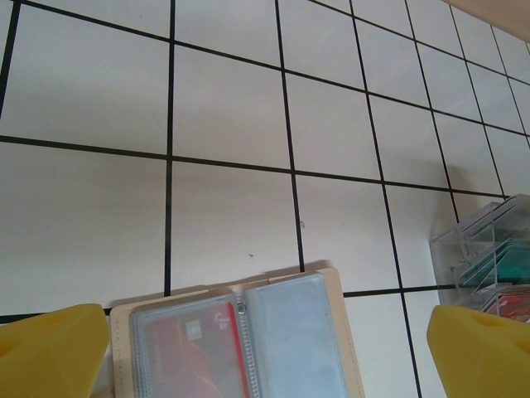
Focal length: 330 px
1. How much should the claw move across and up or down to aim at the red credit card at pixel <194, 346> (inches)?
1.7 inches to the left, 3.6 inches down
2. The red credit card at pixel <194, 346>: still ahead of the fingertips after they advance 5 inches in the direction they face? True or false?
false
